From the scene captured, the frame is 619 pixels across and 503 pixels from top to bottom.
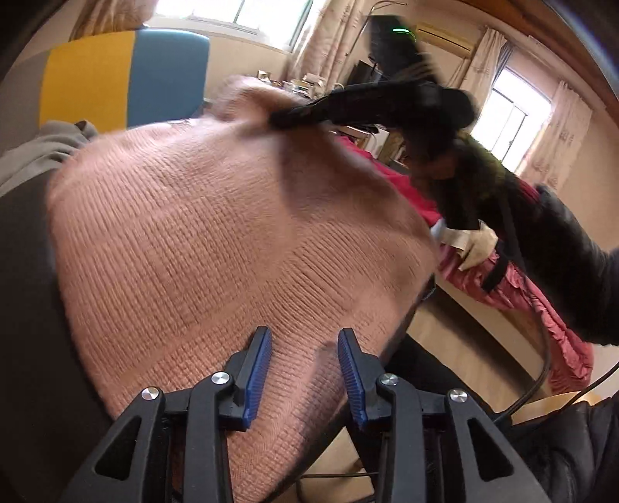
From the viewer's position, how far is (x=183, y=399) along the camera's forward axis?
0.064 meters

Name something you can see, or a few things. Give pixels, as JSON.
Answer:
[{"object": "pink knit sweater", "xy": [217, 232]}, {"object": "black table", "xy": [27, 310]}]

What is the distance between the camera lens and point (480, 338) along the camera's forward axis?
108.0 centimetres

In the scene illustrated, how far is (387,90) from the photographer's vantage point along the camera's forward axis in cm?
11.6

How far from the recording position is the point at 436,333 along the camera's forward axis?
40.53 inches

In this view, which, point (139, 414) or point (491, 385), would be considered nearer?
point (139, 414)

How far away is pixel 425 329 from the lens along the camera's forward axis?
1.034 m

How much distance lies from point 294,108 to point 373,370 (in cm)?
20.1

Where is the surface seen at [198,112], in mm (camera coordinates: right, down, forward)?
(-474, -698, 820)

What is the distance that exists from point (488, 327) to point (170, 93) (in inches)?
75.58

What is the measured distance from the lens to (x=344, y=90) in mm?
133

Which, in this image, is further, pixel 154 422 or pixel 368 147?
pixel 368 147

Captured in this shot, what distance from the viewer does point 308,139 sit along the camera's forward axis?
7.15 inches

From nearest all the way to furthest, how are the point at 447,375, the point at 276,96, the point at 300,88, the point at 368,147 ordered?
the point at 276,96
the point at 447,375
the point at 300,88
the point at 368,147

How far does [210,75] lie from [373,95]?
1399 millimetres

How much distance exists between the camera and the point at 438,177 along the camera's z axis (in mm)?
158

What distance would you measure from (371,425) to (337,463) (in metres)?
0.759

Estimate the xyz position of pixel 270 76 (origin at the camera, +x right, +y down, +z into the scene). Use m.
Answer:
(-0.232, -1.315, 1.227)
